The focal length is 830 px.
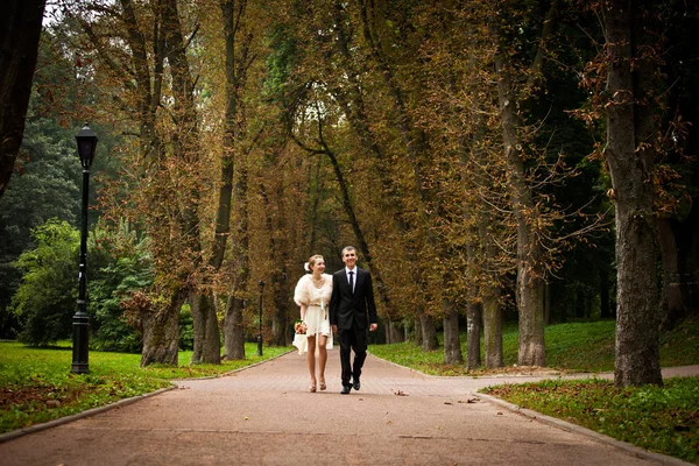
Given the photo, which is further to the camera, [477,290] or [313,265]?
[477,290]

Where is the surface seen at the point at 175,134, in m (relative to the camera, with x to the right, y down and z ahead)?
(-4.77, -2.70, 22.83)

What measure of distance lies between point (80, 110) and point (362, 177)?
18703 mm

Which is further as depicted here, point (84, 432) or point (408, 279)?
point (408, 279)

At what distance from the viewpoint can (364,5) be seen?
27703mm

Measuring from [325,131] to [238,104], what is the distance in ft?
34.6

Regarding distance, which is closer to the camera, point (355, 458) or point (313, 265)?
point (355, 458)

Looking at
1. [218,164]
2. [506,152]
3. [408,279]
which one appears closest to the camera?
[506,152]

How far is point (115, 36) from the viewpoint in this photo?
2159 centimetres

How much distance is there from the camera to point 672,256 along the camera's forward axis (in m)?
25.1

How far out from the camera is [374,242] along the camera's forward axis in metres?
39.5

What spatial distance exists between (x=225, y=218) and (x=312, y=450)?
2032cm

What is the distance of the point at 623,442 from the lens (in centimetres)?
794

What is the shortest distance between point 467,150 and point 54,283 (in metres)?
25.4

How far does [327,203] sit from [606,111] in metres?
46.7

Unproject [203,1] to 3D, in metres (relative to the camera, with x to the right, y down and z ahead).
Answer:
(-4.10, -6.49, 23.41)

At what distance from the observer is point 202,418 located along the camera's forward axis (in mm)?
9297

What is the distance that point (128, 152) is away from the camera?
72.9ft

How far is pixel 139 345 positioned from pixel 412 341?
676 inches

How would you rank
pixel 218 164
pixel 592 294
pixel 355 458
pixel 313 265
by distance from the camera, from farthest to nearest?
pixel 592 294 > pixel 218 164 > pixel 313 265 > pixel 355 458

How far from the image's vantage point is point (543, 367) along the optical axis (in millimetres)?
19578

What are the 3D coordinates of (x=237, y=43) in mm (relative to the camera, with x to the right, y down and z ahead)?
(-3960, -6669, 29375)

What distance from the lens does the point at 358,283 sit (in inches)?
516
